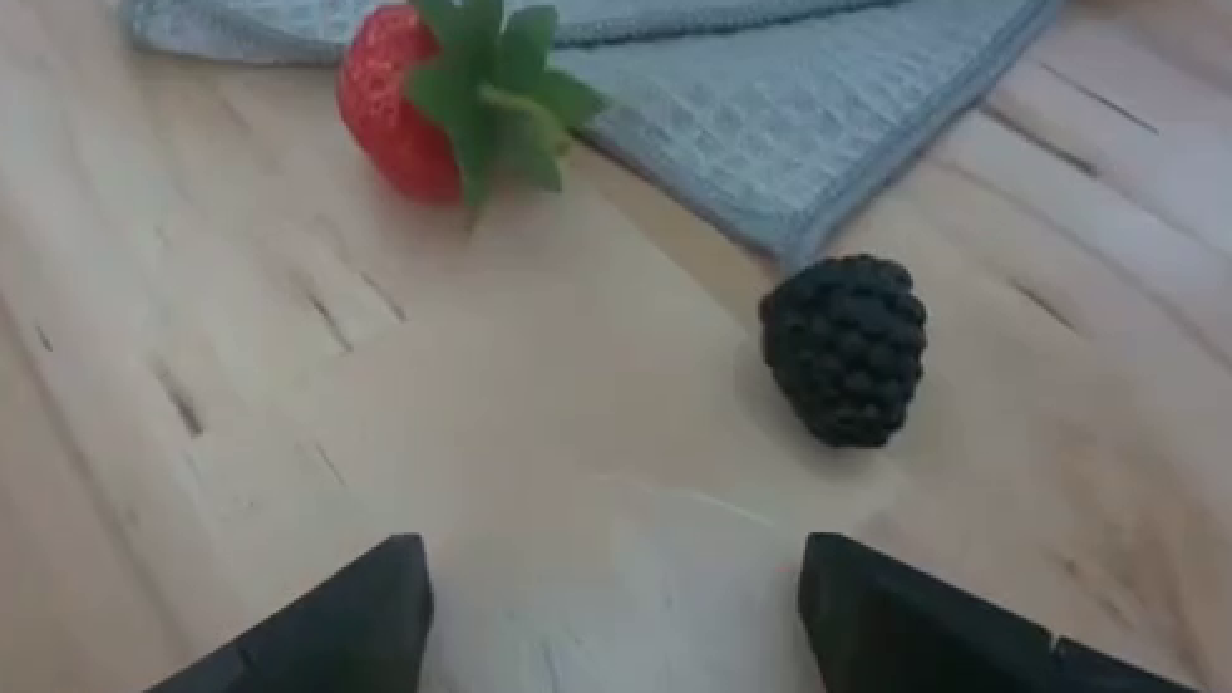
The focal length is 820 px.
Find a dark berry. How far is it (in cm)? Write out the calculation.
Pixel: (849, 347)
Edge pixels: (843, 257), (843, 445)
Size in pixels = 445 − 257 = 188 px
Actual size ≈ 2.7 cm
Distance = focal length × actual size / size in pixels = 820 × 2.7 / 188 = 11.8 cm
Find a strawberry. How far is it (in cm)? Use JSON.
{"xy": [440, 91], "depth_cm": 12.6}
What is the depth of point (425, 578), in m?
0.106
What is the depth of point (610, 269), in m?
0.141
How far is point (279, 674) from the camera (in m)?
0.068
